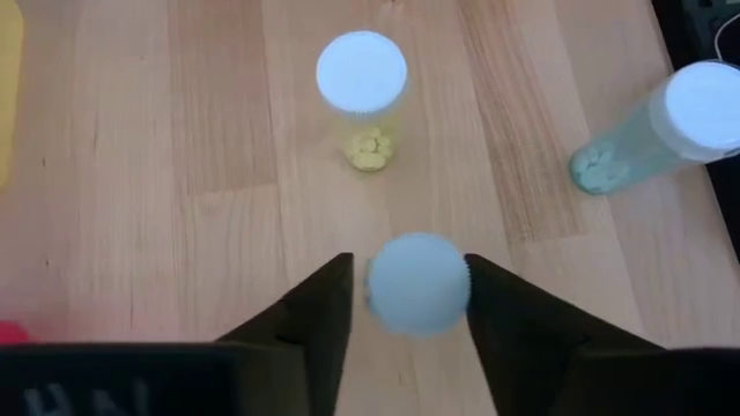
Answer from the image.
Input: depth from camera for the yellow-pill bottle at (362, 87)
Give it in centimeters. Round it. Leave out the unit.
Output: 11
Input: pixel (569, 227) vs the teal bottle at (682, 116), which is further away
Output: pixel (569, 227)
Input: Distance from camera: which is greater, pixel (86, 148) or the white-capped medicine bottle at (416, 286)?
Output: pixel (86, 148)
Input: Between the yellow-pill bottle at (362, 87) and the white-capped medicine bottle at (416, 286), what's the distance, in centimeters? Round it. Leave out the unit.
Output: 6
Input: Give me the range from the camera to pixel (304, 80). Give it in centimeters. Round it. Leave out the unit.
Output: 18
Input: How far from the camera would you say pixel (4, 194) is, in centimeters? Round it. Leave out the unit.
Output: 17
Input: i need the depth for pixel (192, 158)
Give it in centimeters. Round it. Leave out the unit.
Output: 17
Input: How far from the camera would you say pixel (434, 176) is, in centimeters? Round it. Leave out the unit.
Output: 17
